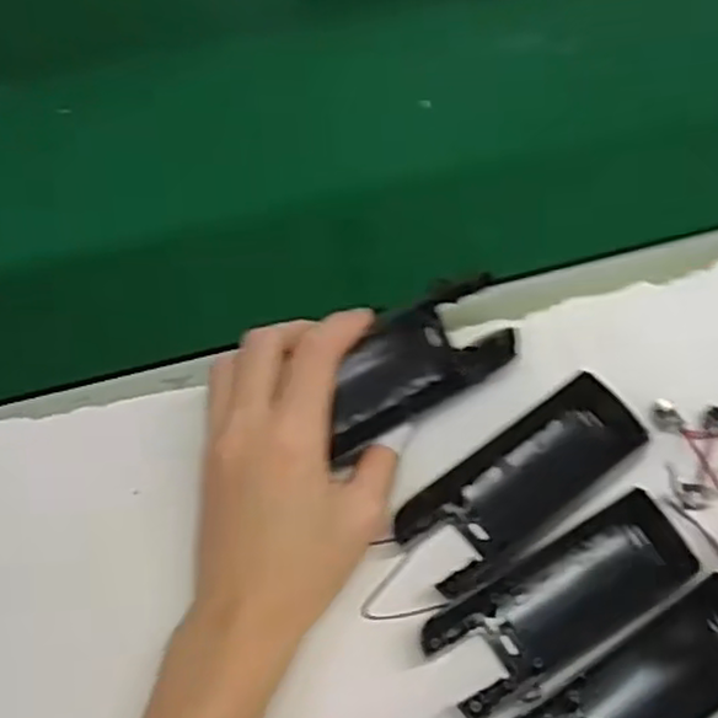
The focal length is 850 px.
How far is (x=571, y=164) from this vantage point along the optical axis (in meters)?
0.51

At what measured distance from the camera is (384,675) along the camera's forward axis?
328mm

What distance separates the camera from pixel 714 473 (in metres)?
0.35

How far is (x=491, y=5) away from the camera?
0.53 meters

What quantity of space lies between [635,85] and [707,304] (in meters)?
0.17

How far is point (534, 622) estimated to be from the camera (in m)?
0.33

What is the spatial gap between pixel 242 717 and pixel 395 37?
1.301 feet

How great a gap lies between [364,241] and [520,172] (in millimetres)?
102

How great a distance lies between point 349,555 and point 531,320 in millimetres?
142

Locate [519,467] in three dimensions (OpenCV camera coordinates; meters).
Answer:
(0.070, 0.047, 0.360)

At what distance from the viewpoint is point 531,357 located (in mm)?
386

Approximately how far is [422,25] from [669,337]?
25.8cm

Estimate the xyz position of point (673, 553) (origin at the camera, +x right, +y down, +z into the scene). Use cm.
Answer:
(12.4, 7.7, 31.5)

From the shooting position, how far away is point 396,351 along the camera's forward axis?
38.7 cm

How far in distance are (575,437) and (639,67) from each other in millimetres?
251

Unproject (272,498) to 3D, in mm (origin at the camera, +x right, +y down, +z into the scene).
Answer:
(-31, 52, 316)

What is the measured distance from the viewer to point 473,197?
526mm

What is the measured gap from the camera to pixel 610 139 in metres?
0.50
